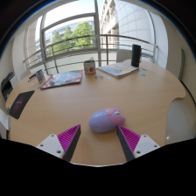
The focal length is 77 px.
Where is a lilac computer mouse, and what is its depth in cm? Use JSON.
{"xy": [105, 121], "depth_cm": 18.1}
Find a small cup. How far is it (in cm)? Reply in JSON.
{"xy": [89, 65], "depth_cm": 41.5}
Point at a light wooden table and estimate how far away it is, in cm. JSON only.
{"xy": [96, 96], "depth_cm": 30.8}
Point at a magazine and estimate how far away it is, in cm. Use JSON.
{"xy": [61, 80], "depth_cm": 43.6}
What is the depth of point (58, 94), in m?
0.34
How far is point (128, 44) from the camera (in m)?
1.34
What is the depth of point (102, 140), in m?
0.18
